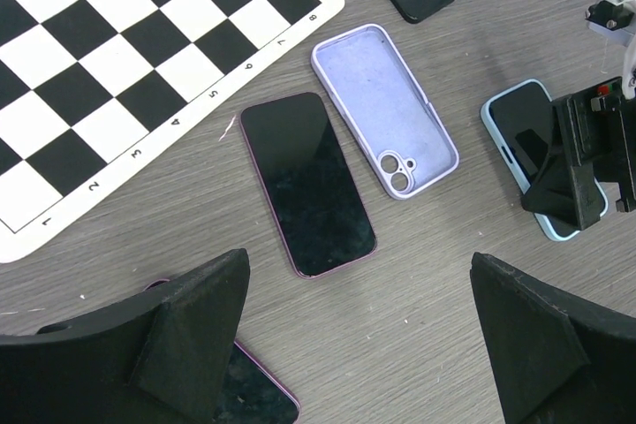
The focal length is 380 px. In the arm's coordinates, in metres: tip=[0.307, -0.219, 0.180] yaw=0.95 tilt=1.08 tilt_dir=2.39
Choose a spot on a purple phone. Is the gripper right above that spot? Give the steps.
Purple phone: at (257, 401)
Going straight down, the gripper lands at: (312, 274)
Offset right in the picture ~ -0.037 m
Offset up in the picture ~ -0.093 m
Picture right, in the arm's axes = (cos(yaw), sin(yaw)) = (cos(0.95), sin(0.95)) = (0.582, 0.813)
Picture up, in the arm's axes = (-sin(yaw), cos(yaw)) = (-0.813, 0.582)
Move = offset right * picture right + offset up * picture up = -0.037 * (0.582, 0.813) + (-0.093) * (-0.813, 0.582) = (0.054, -0.084) m
Target = tip + move = (0.307, -0.219) + (0.054, -0.084) = (0.361, -0.303) m
Length of the move = sqrt(0.054**2 + (-0.084)**2) = 0.100 m
Lined up (within 0.02 m)? 0.100 >= 0.02, so no
